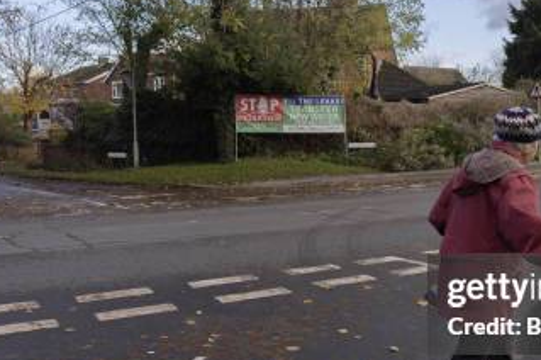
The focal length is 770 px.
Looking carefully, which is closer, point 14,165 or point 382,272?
point 382,272

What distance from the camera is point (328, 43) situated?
2471 cm

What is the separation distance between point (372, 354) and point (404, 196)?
38.0ft

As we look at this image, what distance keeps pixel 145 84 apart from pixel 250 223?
48.6 feet

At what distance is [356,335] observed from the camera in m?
5.87

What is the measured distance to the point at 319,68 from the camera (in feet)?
82.4

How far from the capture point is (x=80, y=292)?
749 centimetres

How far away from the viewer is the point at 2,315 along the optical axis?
6715mm

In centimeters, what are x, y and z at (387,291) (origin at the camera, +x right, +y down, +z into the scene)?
(113, 107, 733)

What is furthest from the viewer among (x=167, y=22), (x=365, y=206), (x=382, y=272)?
(x=167, y=22)

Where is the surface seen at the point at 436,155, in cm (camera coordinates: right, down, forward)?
(552, -82, 2512)

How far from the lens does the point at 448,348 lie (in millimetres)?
4295

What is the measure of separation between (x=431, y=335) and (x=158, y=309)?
2.64 metres

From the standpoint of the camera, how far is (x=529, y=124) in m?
3.56

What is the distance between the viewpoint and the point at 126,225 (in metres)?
12.8

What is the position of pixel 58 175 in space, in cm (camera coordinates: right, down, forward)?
(-725, -14, 2706)

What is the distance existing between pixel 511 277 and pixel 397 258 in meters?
5.35

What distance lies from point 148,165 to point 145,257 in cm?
1752

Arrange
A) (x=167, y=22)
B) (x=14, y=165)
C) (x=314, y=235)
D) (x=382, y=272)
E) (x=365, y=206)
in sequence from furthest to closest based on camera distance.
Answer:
(x=14, y=165)
(x=167, y=22)
(x=365, y=206)
(x=314, y=235)
(x=382, y=272)

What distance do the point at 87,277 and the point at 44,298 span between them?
0.94m

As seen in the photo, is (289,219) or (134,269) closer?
(134,269)

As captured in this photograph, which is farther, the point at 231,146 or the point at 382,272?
the point at 231,146

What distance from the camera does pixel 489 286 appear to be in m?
3.66
